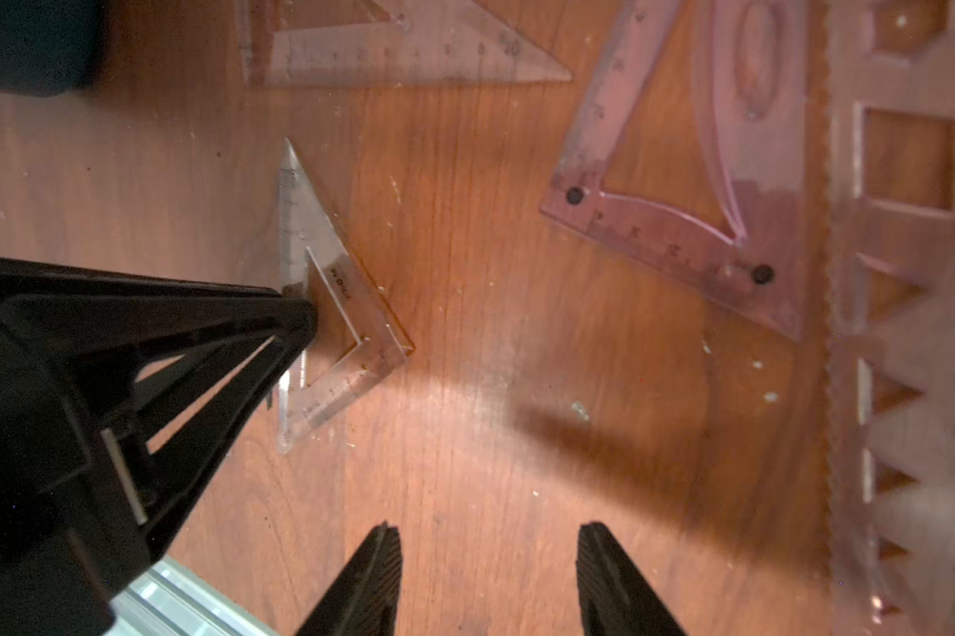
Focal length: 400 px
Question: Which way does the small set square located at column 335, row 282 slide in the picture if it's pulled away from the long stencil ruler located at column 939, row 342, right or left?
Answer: Left.

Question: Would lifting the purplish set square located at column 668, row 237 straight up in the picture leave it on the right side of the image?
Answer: Yes.

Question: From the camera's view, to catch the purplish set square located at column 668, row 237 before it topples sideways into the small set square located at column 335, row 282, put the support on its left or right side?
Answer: Left.

